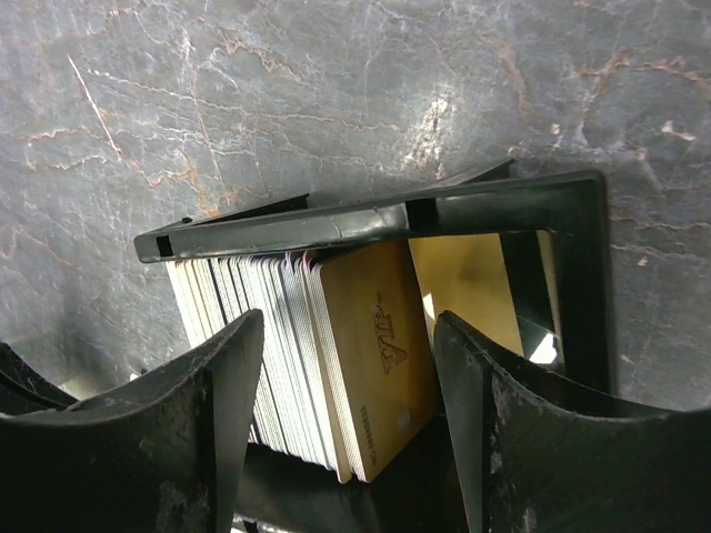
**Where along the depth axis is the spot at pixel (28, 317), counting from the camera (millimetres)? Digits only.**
396

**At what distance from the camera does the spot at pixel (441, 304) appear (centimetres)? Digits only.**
16.2

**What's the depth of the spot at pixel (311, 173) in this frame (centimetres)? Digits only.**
19.9

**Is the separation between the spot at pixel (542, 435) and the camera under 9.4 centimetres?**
Yes.

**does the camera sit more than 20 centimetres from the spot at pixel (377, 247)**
No.

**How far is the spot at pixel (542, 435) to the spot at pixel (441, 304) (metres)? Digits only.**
0.097

